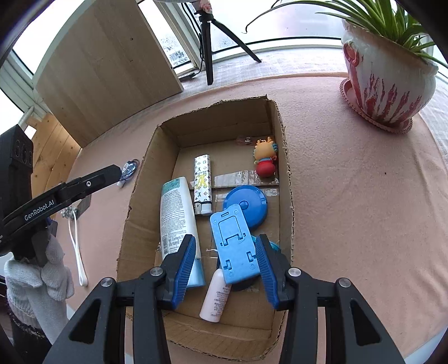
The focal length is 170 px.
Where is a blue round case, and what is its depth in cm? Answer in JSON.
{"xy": [247, 201], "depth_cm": 18.5}
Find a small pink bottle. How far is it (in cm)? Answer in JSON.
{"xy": [216, 296], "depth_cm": 14.1}
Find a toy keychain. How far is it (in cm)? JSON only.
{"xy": [265, 161], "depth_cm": 19.1}
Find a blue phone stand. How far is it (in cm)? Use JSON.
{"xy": [234, 249], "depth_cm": 15.7}
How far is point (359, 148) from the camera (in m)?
0.175
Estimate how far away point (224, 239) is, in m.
0.167
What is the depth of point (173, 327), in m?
0.135
